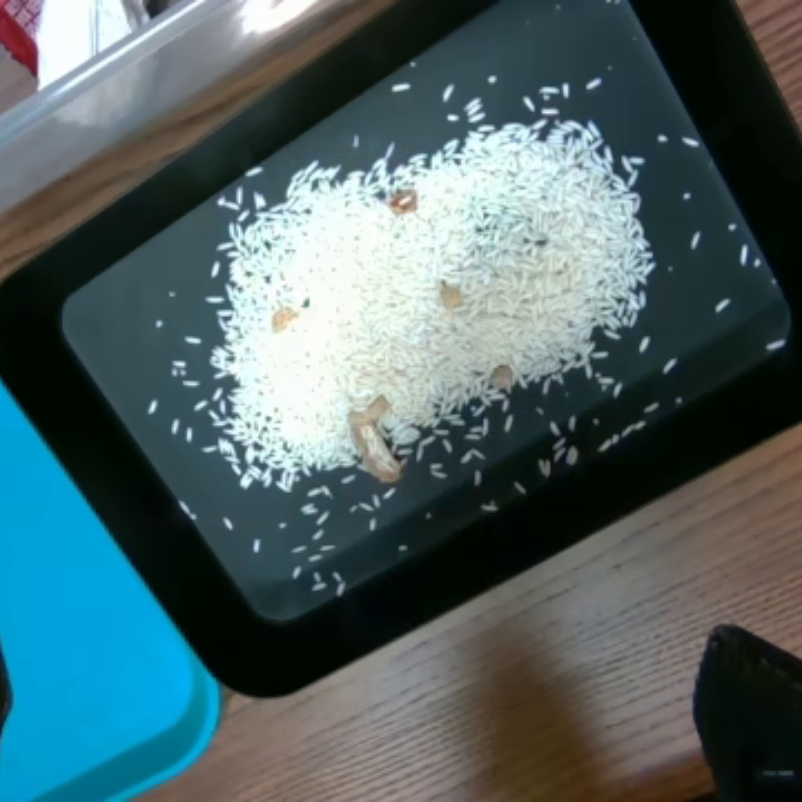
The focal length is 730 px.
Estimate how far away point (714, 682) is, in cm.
9.1
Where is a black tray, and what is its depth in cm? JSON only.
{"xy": [79, 346], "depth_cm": 29.8}
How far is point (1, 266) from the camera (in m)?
0.29
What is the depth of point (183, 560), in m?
0.30
